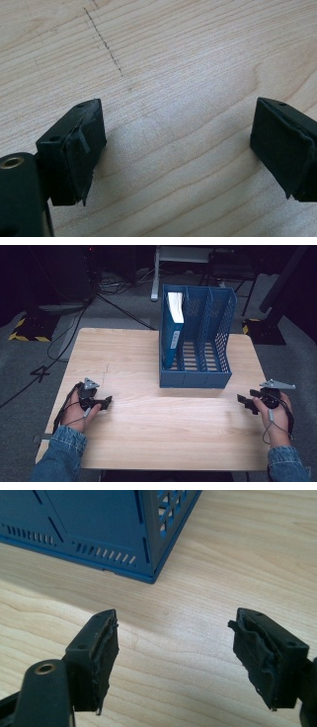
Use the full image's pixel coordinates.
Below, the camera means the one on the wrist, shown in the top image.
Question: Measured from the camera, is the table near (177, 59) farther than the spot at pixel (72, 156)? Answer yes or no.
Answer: yes

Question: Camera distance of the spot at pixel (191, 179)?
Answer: about 10.3 centimetres

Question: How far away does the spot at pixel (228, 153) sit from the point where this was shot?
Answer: about 10.8 centimetres

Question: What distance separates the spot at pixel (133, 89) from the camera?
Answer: about 12.5 centimetres

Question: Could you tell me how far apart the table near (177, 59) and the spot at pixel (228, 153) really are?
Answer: about 6.5 centimetres

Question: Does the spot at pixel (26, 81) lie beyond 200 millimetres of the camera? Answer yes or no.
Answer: no

